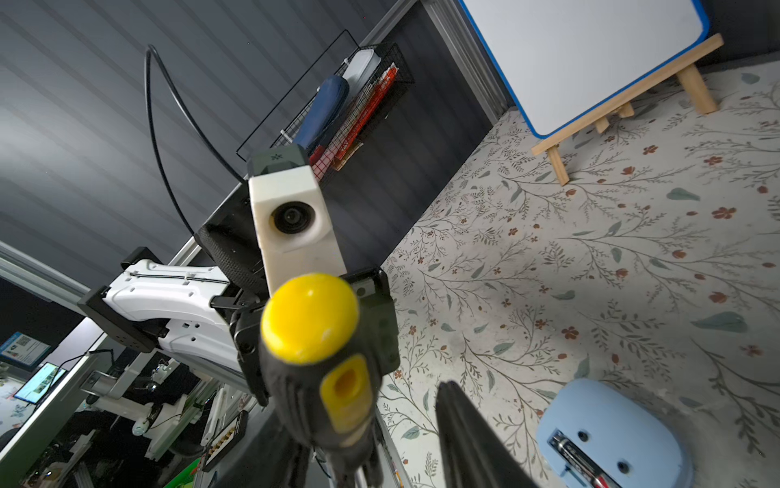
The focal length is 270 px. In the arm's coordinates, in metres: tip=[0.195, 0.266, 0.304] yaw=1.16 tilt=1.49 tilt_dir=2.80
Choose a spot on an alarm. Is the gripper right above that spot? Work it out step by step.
Alarm: at (611, 422)
Spot straight below the gripper: below the image
Error right in the image ≈ 0.051 m
Error up in the image ≈ 0.069 m
Image right, in the arm's axes = (cos(yaw), sin(yaw)) = (cos(1.16), sin(1.16)) = (0.399, 0.917)
Image up, in the arm's axes = (-sin(yaw), cos(yaw)) = (-0.917, 0.399)
Move = error right × image right + error up × image up = 0.051 × (0.399, 0.917) + 0.069 × (-0.917, 0.399) = (-0.043, 0.074) m
New position = tip + move = (0.195, 0.266) + (-0.043, 0.074) = (0.152, 0.340) m
Length of the move = √((-0.043)² + 0.074²) = 0.086 m
Lined up (within 0.02 m)? 0.086 ≥ 0.02, so no
